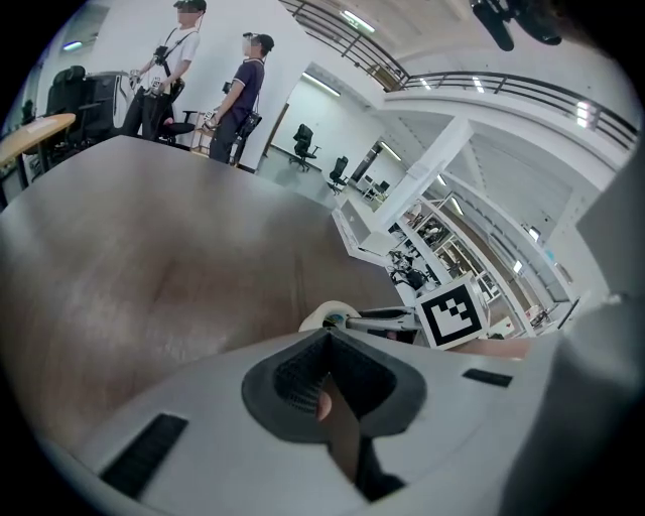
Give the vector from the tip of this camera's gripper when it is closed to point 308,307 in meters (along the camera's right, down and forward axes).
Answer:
(-0.038, 0.048, 0.168)

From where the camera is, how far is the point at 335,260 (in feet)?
1.423

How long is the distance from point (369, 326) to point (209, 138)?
2677 millimetres

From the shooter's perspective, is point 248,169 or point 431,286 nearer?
point 431,286

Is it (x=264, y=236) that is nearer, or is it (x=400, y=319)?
(x=400, y=319)

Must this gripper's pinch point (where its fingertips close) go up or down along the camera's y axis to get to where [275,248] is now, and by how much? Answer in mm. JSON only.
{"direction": "up", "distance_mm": 67}

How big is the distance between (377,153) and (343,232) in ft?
18.400

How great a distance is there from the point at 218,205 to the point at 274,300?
276 millimetres

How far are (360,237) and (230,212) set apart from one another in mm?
400

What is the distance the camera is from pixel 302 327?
8.79 inches

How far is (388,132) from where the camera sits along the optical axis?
4127 mm

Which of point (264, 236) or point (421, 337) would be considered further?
point (264, 236)

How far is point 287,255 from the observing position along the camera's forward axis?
34.3 cm

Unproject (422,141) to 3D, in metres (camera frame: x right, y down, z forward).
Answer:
(2.738, -3.154, 3.212)

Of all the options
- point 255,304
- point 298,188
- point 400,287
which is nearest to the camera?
point 255,304

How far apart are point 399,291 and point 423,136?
13.605 ft

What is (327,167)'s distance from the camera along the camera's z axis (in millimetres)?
4673

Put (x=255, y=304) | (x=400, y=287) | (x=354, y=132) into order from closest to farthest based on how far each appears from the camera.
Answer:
(x=255, y=304) → (x=400, y=287) → (x=354, y=132)

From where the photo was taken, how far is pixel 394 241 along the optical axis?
0.530 metres

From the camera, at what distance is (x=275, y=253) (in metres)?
0.326

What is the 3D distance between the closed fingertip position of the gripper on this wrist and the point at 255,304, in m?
0.168

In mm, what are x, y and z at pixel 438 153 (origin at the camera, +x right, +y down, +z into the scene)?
(1427, -1261, 1420)

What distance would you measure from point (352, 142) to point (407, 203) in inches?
147.36

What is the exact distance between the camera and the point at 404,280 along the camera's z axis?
5.432ft

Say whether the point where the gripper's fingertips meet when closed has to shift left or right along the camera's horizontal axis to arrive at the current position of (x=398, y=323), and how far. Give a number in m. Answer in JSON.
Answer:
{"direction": "right", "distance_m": 0.097}

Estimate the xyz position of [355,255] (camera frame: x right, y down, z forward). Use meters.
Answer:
(0.103, 0.004, 0.505)

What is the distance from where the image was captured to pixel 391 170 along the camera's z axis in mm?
4960
